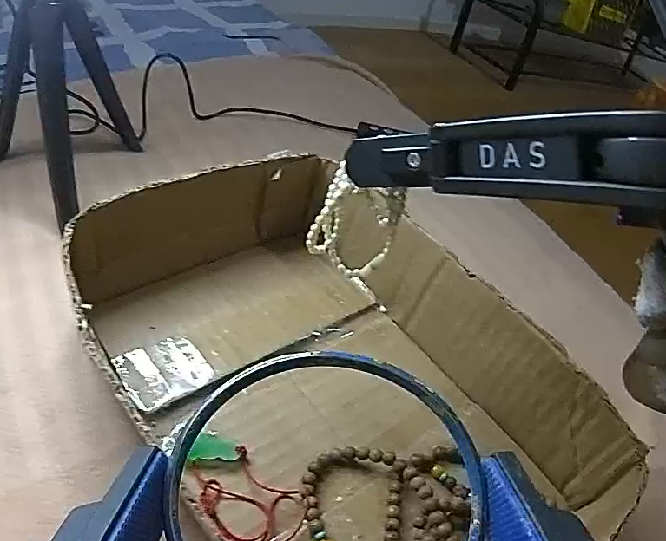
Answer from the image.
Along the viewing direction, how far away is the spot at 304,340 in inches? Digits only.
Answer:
11.4
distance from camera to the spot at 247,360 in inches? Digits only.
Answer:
10.6
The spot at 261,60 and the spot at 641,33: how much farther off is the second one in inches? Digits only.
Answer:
57.1
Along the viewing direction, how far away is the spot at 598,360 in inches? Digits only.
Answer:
13.4
